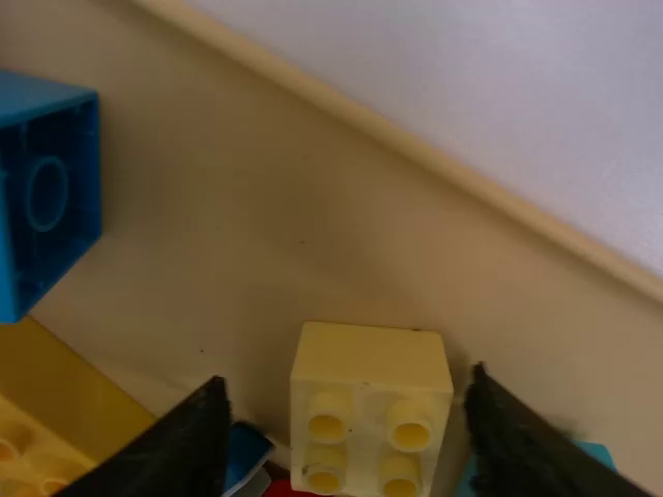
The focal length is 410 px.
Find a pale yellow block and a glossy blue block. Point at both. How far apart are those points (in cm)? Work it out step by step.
Pale yellow block: pixel (373, 398), depth ≈ 7.8 cm
Glossy blue block: pixel (47, 198), depth ≈ 7.0 cm
Gap across the image ≈ 6.9 cm
Depth gap = 7.8 - 7.0 = 0.8 cm
Distance = √(gap across the image² + depth gap²) = √(6.9² + 0.8²) = 6.9 cm
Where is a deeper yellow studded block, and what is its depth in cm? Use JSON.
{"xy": [62, 415], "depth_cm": 9.5}
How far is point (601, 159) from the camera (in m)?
0.076
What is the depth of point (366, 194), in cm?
8.1
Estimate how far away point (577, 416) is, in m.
0.104
